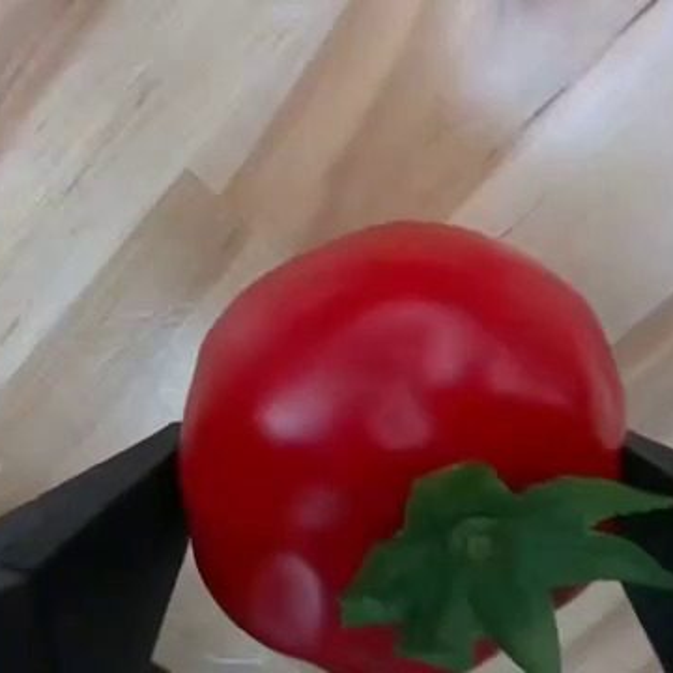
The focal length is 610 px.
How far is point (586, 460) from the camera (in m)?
0.08
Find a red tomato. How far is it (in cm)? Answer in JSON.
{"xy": [404, 357], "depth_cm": 7.3}
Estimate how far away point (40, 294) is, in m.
0.13
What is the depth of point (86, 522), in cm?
6.9
